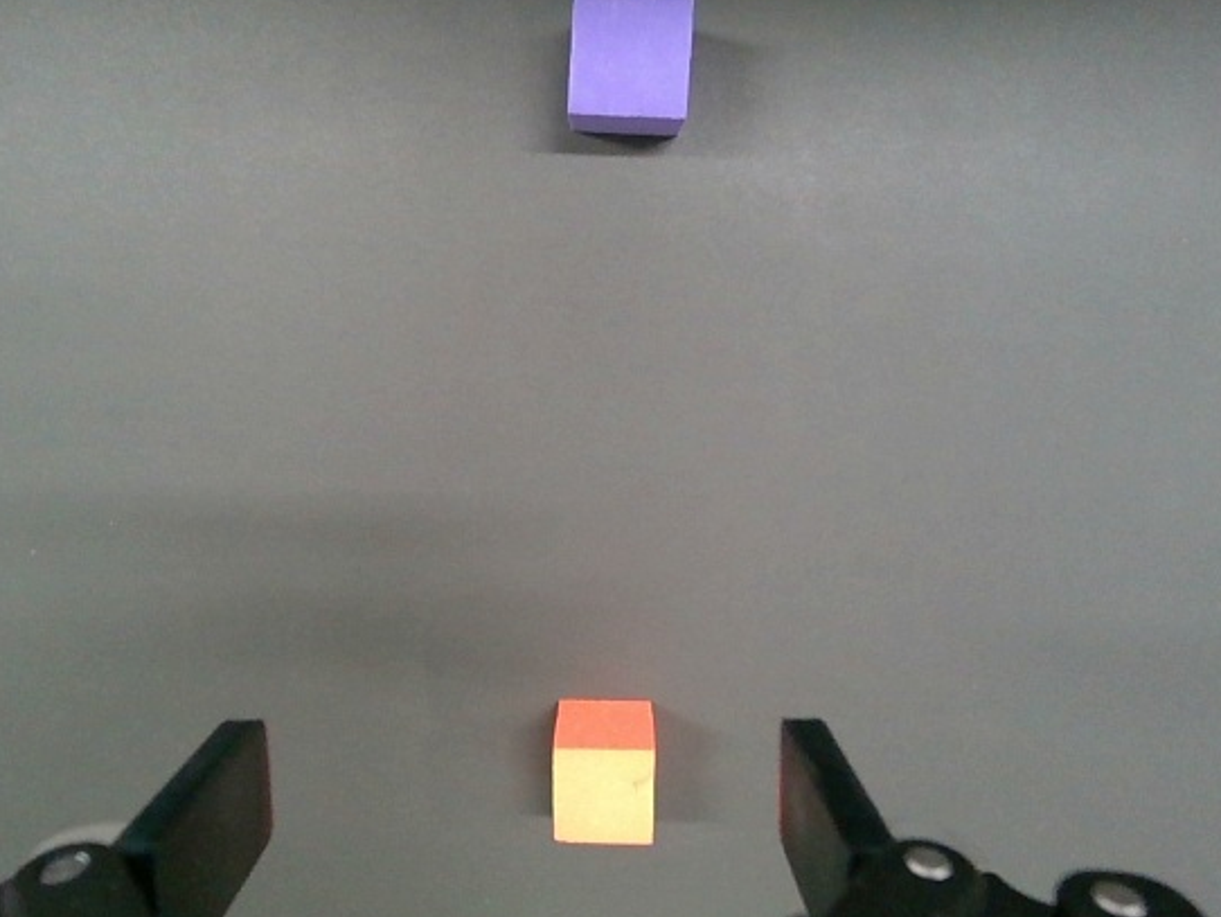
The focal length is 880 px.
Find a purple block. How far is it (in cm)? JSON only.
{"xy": [631, 61], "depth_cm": 43.8}
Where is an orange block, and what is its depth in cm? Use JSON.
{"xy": [602, 769], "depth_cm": 50.9}
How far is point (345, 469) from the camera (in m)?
0.547
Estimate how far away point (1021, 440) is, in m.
0.522
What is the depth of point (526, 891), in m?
0.597
